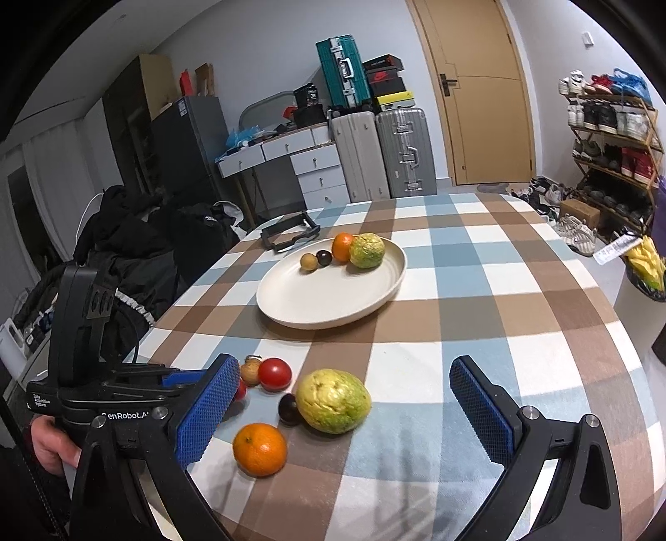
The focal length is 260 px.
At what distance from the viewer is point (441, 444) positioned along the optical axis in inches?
5.74

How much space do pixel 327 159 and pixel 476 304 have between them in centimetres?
173.0

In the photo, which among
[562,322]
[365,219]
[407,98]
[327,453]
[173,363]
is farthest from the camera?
[407,98]

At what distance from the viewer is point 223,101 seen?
178.8 cm

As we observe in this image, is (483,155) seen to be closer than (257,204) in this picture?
Yes

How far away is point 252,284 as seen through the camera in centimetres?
40.5

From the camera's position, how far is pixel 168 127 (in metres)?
1.495

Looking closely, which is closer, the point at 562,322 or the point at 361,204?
the point at 562,322

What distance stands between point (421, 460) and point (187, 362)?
29.0 cm

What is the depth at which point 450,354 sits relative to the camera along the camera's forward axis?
208 millimetres

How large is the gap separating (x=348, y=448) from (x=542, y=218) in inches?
19.54

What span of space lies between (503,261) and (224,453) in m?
0.387

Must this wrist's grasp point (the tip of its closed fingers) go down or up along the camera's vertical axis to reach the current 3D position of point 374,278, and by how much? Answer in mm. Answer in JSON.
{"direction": "up", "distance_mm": 49}

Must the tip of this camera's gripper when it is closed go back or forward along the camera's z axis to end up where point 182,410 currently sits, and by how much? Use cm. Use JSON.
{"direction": "back", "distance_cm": 6.4}

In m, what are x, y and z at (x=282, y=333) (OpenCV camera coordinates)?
(-0.072, 0.053, 0.286)

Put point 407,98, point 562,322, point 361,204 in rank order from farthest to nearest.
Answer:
point 407,98 > point 361,204 > point 562,322

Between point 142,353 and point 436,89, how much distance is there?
246.8 centimetres

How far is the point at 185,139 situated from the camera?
1.571 metres

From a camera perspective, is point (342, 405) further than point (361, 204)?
No

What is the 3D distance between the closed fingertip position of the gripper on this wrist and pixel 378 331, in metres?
0.131

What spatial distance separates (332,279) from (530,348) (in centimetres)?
25.9

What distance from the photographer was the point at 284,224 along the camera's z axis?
0.580 m

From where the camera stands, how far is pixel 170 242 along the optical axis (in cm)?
69.0

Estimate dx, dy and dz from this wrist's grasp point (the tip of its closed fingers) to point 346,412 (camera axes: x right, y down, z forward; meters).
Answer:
(-0.001, 0.044, 0.023)

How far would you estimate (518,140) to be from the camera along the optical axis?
1.681 metres

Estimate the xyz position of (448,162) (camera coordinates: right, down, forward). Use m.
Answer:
(0.940, -1.142, 1.982)

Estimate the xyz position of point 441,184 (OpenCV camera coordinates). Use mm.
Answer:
(893, -956, 2110)
